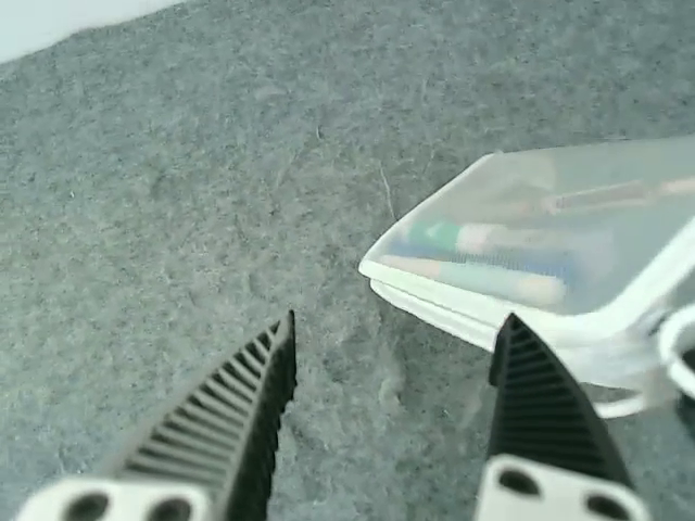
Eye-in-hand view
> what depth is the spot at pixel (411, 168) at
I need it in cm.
Roughly 33.6 cm.
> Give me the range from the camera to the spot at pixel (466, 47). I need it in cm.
Roughly 36.8 cm from the viewpoint.
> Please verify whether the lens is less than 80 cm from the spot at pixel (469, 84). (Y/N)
Y
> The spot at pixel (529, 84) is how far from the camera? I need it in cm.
It's 34.9 cm away.
